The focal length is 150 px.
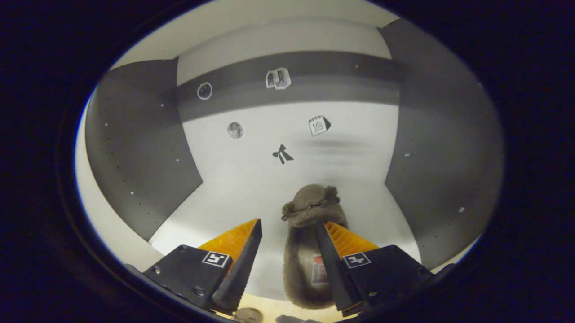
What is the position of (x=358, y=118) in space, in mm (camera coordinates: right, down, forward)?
(129, -97, 227)

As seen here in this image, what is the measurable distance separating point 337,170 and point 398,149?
0.463ft

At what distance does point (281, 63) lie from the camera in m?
0.20

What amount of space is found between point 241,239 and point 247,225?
27 millimetres

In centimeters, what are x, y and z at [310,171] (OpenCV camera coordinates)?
(4.7, 1.5, 29.9)

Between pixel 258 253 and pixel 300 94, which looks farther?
pixel 300 94

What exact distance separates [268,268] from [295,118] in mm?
283

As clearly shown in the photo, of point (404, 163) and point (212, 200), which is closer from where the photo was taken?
point (404, 163)

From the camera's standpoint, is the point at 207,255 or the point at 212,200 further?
the point at 212,200

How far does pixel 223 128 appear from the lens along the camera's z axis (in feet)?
0.91

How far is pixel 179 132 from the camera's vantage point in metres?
0.28

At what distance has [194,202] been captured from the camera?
0.29 meters

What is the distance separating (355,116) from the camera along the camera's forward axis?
227 mm

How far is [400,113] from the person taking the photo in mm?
189

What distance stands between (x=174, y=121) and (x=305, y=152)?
0.33 meters

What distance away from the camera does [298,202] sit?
173 mm

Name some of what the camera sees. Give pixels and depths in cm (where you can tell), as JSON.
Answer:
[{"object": "calendar sticker", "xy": [319, 125], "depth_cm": 24.8}, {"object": "pale shelf", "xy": [215, 211], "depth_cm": 26.7}, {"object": "shoe", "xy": [310, 238]}]

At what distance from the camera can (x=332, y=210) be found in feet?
0.49
